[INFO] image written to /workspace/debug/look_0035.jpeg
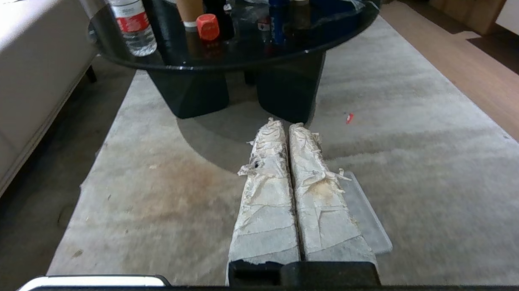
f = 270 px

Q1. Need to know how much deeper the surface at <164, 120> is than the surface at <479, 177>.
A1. About 13.7 inches

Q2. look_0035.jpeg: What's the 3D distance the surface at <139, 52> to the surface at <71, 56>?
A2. About 28.3 inches

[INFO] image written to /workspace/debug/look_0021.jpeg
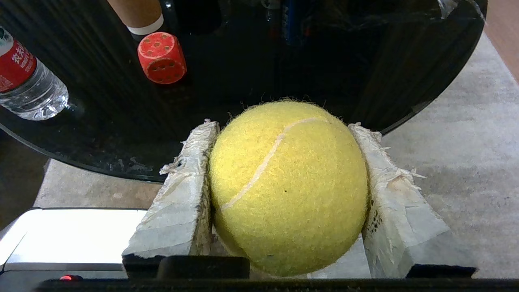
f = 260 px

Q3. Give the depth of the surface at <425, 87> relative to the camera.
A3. About 13.7 inches

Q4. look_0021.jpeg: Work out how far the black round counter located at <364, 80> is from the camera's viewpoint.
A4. About 13.9 inches

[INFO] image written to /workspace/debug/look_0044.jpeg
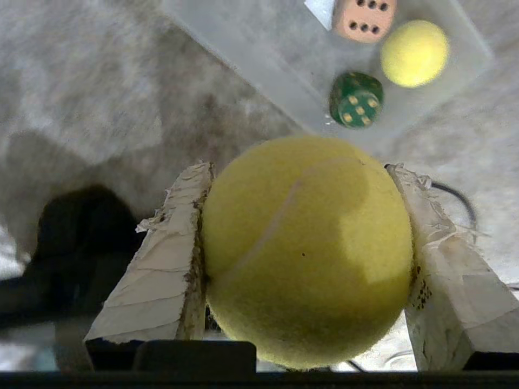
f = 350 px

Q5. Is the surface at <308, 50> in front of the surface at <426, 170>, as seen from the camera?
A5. Yes

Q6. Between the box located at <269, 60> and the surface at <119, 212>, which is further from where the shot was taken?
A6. The surface at <119, 212>

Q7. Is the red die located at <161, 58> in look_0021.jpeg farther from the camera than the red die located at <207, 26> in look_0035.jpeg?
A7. No

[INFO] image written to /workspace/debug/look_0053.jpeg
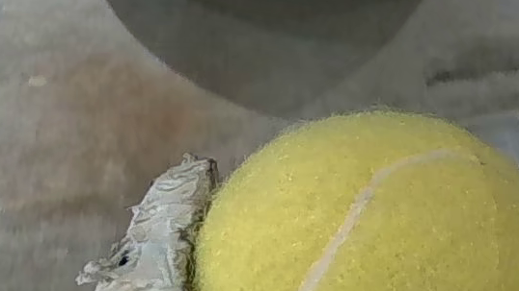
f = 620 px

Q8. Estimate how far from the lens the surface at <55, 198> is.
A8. About 33.8 inches

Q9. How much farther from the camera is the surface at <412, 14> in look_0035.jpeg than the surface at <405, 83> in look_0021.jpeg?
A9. 57.4 inches

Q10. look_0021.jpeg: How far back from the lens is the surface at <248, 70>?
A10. About 14.4 inches

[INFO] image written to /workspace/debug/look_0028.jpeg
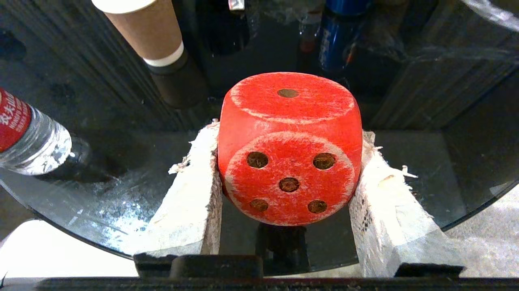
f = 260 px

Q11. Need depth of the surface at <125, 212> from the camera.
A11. About 10.6 inches

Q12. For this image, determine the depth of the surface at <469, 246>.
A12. About 24.4 inches

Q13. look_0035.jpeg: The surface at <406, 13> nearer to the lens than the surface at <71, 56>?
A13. No

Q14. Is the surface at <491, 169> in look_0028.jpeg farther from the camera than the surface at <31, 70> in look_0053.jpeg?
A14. No

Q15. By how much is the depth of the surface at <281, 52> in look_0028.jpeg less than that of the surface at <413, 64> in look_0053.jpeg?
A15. 22.4 inches

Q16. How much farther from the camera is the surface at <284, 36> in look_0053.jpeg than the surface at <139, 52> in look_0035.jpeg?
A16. 11.8 inches

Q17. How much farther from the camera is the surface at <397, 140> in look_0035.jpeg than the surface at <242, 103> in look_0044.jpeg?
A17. 21.6 inches

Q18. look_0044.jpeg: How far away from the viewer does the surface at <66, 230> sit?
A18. About 17.5 inches

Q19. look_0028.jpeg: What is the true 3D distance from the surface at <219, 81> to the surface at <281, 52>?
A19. About 3.5 inches

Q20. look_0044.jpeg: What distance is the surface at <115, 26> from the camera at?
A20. About 15.5 inches

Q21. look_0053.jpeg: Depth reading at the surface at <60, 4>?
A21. About 41.8 inches

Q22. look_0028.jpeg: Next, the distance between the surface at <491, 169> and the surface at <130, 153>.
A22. About 15.3 inches

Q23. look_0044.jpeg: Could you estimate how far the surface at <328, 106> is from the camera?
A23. About 17.7 inches

